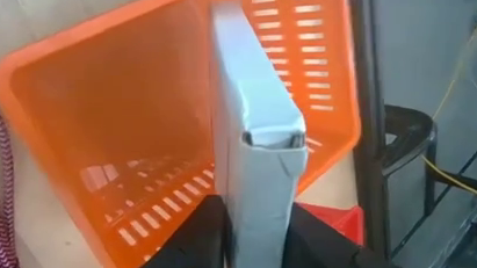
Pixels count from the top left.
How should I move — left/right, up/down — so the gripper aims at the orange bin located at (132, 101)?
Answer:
left: 5.0 centimeters, then up: 1.6 centimeters
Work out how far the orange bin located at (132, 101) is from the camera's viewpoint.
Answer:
18.3 centimeters
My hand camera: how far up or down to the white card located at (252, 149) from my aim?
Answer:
up: 3.2 centimeters
